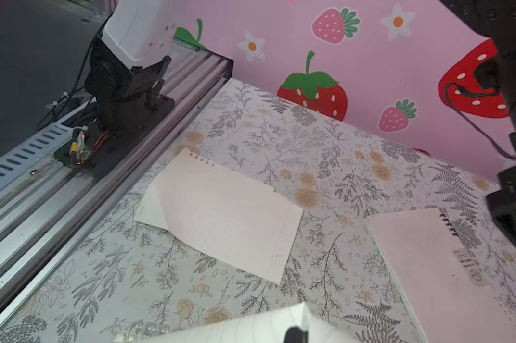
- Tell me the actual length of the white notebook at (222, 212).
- 215 mm end to end.
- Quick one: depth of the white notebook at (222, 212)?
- 459 mm or so.
